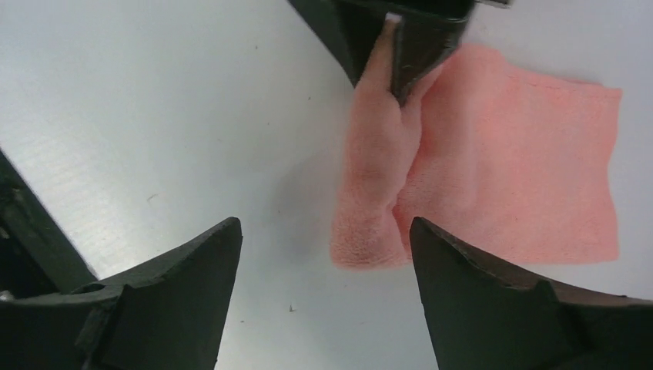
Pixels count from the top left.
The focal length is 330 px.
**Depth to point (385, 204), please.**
6.7 inches

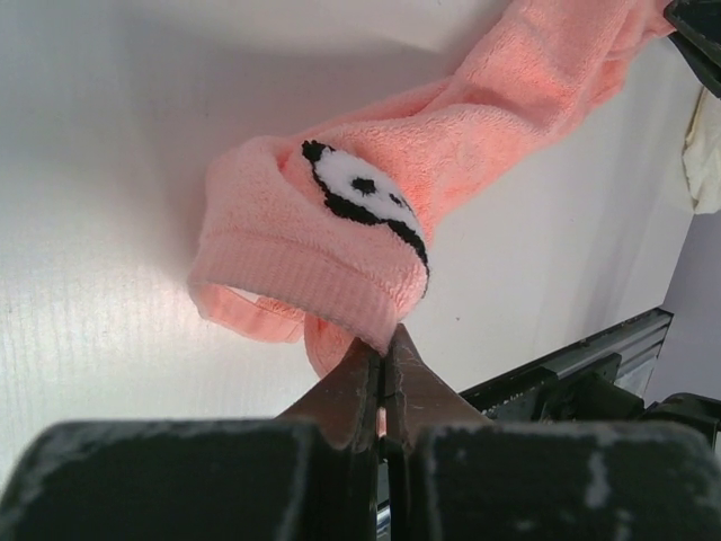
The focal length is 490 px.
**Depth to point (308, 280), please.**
4.6 inches

